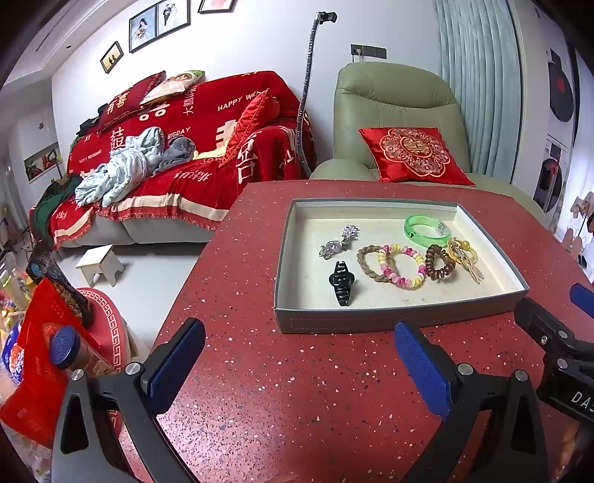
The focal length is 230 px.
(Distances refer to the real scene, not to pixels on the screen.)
Can you measure the spot at [133, 189] to the spot at [310, 248]?
roughly 112.1cm
Is it the spot at [157, 128] or the spot at [337, 360] that's closer to the camera?
the spot at [337, 360]
The spot at [133, 189] vs the spot at [118, 255]: is the first one nearer the camera?
yes
Report the depth value at the spot at [393, 320].
roughly 18.4cm
What is the direct line distance between the spot at [337, 360] and the spot at [171, 351]?
roughly 14.2cm
Give the depth of the spot at [310, 248] relative to the camera.
roughly 30.2cm
